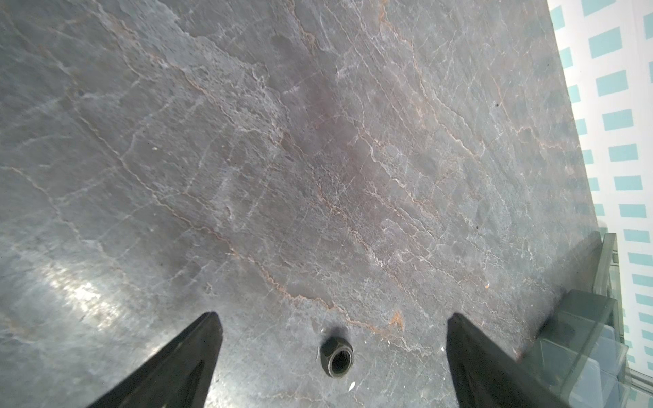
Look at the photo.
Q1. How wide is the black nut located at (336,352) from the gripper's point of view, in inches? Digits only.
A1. 0.9

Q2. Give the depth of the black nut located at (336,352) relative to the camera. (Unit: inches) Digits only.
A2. 6.1

